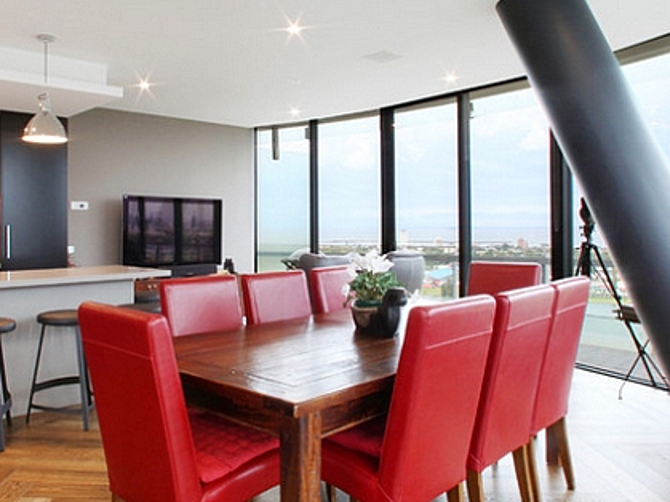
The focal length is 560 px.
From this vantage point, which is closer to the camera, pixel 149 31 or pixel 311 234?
pixel 149 31

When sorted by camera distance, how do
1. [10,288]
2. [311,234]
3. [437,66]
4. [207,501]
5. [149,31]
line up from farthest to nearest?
[311,234] → [437,66] → [149,31] → [10,288] → [207,501]

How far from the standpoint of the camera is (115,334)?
5.14 ft

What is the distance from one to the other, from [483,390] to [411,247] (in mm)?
4682

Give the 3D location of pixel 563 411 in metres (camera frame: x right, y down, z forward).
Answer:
(1.03, 0.75, 2.84)

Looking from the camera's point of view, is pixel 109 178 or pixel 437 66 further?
pixel 109 178

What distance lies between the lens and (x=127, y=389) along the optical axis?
159cm

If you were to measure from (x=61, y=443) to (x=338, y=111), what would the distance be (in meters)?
5.21

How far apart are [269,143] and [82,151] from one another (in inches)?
111

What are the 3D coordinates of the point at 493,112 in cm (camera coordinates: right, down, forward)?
(154, -141, 605)

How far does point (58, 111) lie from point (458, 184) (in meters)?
4.24

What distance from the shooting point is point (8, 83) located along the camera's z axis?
4359mm

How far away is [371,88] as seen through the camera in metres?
6.04

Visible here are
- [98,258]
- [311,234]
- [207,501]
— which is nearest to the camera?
[207,501]

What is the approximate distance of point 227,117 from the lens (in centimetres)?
740

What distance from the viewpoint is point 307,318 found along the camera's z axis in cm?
312

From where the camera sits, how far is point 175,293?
2.60m

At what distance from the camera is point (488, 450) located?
2.21 meters

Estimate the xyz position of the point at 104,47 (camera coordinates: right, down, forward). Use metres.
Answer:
(-1.89, -1.66, 4.32)

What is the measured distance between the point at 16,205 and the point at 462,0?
455cm

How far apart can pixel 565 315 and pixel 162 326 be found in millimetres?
1748

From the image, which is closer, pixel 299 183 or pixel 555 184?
pixel 555 184

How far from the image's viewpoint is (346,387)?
5.69 feet
